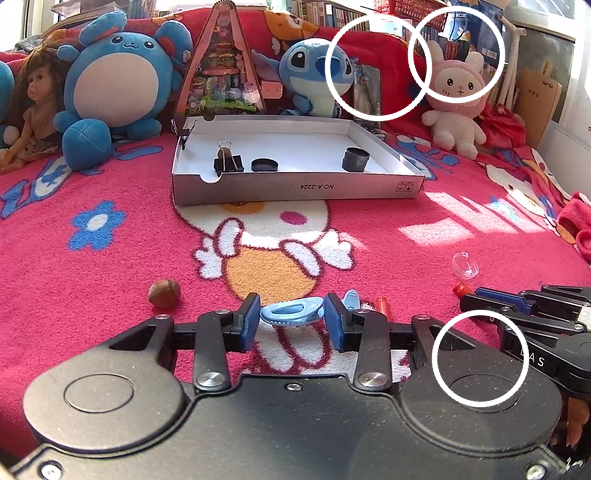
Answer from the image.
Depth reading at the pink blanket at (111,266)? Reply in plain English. The camera is separated from the pink blanket at (111,266) by 0.188 metres.
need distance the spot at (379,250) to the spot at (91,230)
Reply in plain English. The straight-line distance between the spot at (379,250) and the spot at (91,230) is 0.279 metres.
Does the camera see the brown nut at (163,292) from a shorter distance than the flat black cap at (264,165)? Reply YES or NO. YES
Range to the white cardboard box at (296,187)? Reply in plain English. From the viewpoint of this photo, the white cardboard box at (296,187) is 0.284 metres away.
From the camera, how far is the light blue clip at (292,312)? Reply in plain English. The light blue clip at (292,312) lies at roughly 0.149 metres from the camera.
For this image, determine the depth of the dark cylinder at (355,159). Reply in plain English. Measured from the camera, the dark cylinder at (355,159) is 0.361 metres away.
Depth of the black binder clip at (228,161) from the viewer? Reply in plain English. The camera is separated from the black binder clip at (228,161) by 0.321 metres.
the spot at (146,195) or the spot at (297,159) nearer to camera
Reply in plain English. From the camera's viewpoint, the closer of the spot at (146,195) and the spot at (297,159) is the spot at (146,195).
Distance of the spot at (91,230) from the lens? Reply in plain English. The spot at (91,230) lies at roughly 0.215 metres from the camera.
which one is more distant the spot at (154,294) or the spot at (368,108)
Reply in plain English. From the camera's viewpoint, the farther of the spot at (154,294) and the spot at (368,108) is the spot at (368,108).
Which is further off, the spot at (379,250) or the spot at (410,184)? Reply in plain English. In this photo, of the spot at (379,250) and the spot at (410,184), the more distant one is the spot at (410,184).
